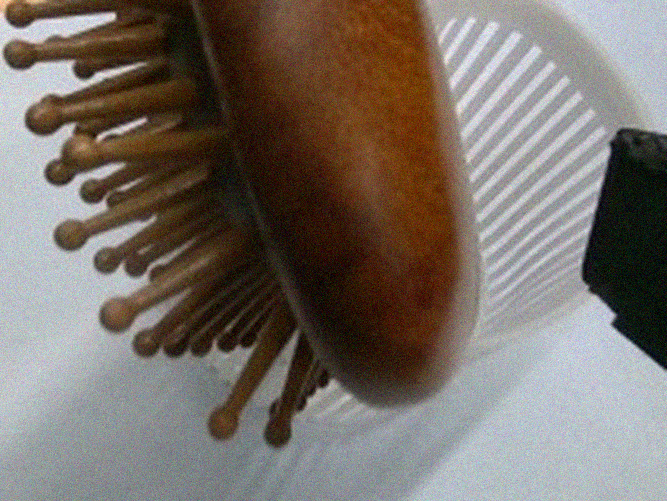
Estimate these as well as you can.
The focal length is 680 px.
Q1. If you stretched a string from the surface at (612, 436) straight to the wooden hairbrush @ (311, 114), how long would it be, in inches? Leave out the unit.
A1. 10.0

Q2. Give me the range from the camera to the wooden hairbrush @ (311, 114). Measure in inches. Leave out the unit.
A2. 1.9

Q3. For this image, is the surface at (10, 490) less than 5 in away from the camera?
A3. No.

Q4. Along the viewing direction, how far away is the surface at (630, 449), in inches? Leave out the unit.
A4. 10.6

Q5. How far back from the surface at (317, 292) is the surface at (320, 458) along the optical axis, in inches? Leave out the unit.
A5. 6.8

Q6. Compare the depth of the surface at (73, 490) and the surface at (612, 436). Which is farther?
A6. surface at (612, 436)

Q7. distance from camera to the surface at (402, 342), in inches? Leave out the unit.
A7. 2.1

